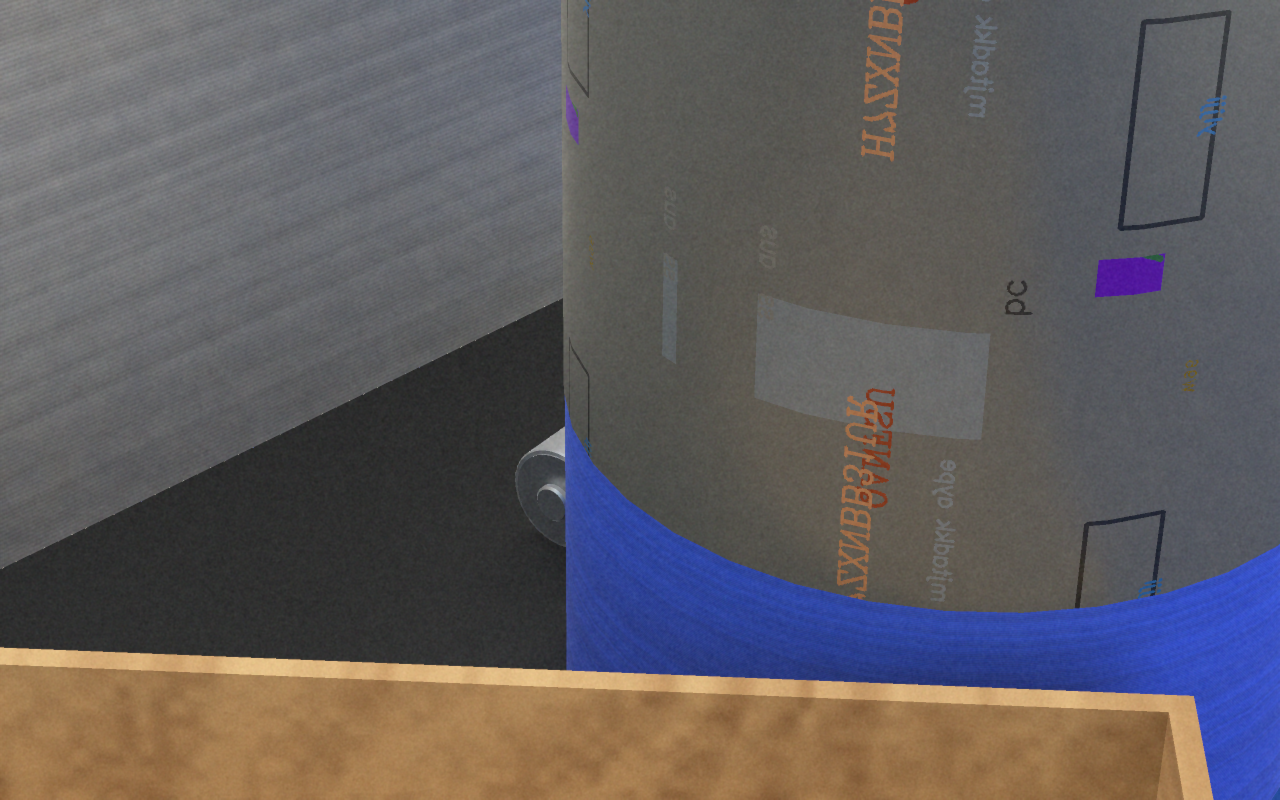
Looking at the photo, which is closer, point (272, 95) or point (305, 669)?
point (305, 669)

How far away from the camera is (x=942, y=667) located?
0.906ft

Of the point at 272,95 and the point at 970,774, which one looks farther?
the point at 272,95

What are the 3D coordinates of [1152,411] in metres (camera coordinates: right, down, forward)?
(0.049, 0.001, 0.262)

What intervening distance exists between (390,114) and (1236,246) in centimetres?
14.3

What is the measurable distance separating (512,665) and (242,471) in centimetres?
5.7

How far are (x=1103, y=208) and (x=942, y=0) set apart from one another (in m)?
0.026

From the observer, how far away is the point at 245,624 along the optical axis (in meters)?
0.337

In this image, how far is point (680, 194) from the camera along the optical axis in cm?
26.3

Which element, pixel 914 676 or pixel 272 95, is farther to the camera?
pixel 272 95

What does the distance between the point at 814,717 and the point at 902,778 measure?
0.012 m

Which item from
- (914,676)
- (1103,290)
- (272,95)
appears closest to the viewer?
(1103,290)

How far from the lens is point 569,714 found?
0.887ft

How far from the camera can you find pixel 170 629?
13.22 inches

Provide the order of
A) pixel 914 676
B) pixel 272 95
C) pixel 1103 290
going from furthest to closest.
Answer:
pixel 272 95 > pixel 914 676 > pixel 1103 290

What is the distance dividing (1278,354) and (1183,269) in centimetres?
1.9

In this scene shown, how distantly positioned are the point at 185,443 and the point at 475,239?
2.10 inches

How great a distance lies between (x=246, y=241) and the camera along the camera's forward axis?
356mm

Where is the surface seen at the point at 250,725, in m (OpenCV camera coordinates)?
(-0.039, 0.032, 0.273)

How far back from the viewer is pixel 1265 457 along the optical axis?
274 millimetres

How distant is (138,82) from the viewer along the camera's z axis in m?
0.333

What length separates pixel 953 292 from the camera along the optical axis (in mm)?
254

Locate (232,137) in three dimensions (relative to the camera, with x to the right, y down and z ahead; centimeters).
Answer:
(-5.2, -3.3, 34.7)
